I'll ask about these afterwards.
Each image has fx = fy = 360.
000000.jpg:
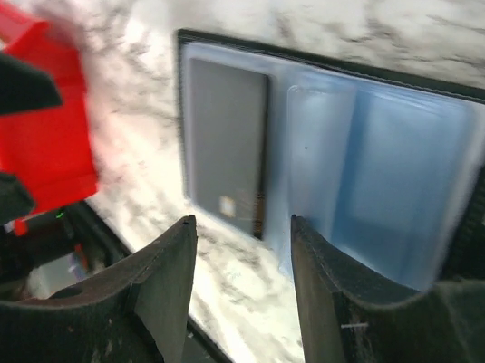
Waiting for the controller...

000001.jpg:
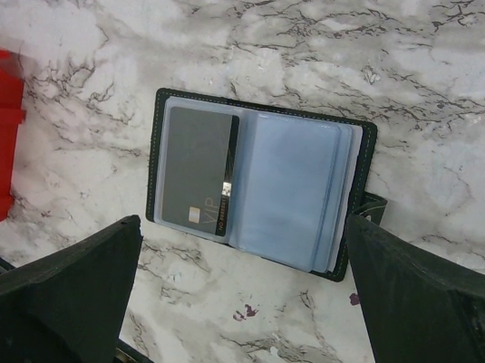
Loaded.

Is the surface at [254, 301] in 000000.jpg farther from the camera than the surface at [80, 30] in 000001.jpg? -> no
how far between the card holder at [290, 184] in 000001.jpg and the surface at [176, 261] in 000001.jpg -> about 12.0 centimeters
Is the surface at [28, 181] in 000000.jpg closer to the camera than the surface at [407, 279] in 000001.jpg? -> no
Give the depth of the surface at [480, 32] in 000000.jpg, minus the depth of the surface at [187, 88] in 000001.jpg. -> -16.5 centimeters
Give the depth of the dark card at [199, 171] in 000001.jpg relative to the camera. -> about 25.4 centimeters
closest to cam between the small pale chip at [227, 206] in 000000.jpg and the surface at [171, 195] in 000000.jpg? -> the small pale chip at [227, 206] in 000000.jpg
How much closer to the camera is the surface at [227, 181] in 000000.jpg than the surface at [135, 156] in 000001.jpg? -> 10.5 centimeters
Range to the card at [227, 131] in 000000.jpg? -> about 17.4 centimeters
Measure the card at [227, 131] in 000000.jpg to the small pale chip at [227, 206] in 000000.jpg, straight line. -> about 4.4 centimeters
